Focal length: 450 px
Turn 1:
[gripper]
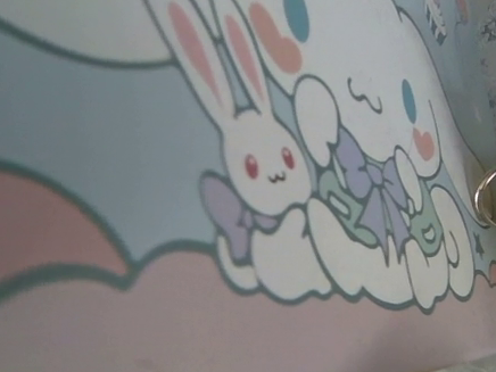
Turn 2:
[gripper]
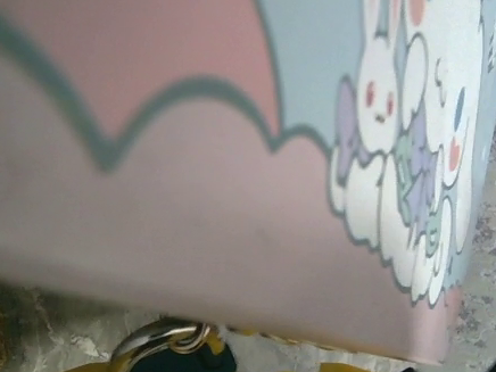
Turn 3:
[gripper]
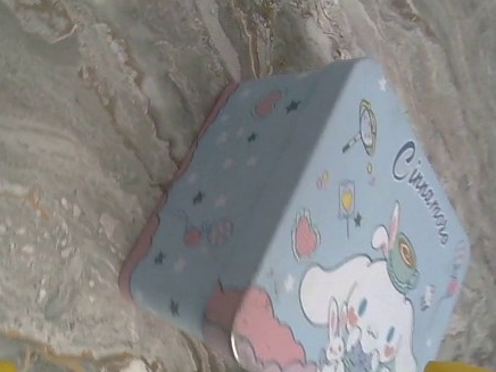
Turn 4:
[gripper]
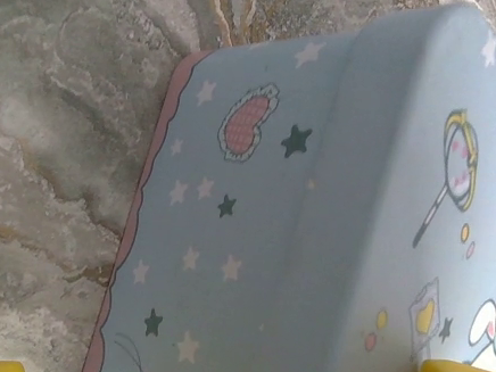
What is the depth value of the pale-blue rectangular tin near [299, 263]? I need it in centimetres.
7.7 centimeters from the camera.
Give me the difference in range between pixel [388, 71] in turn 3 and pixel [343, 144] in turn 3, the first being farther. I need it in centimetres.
Estimated 17.3 centimeters.
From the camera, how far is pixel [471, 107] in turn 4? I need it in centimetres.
I'd estimate 8.5 centimeters.
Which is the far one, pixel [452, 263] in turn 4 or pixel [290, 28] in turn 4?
My answer is pixel [290, 28] in turn 4.
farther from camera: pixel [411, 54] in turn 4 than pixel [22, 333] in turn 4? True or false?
False.
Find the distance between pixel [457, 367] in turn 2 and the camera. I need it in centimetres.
Depth: 56.8 centimeters.
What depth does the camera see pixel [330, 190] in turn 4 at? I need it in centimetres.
It's about 7.7 centimeters away.
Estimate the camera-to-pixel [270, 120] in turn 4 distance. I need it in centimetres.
Looks like 9.1 centimeters.
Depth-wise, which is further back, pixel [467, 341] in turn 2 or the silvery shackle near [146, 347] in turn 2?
Pixel [467, 341] in turn 2 is further away.
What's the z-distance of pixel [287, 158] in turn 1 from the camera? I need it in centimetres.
The camera is 6.5 centimeters from pixel [287, 158] in turn 1.
